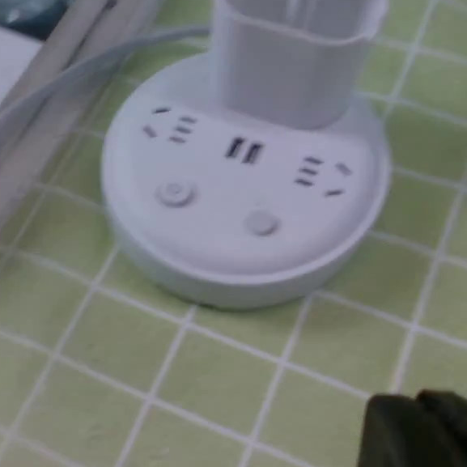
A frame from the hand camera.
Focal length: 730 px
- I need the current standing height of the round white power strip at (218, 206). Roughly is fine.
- It stands 33 millimetres high.
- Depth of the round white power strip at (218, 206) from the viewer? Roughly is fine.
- 329 millimetres or so.
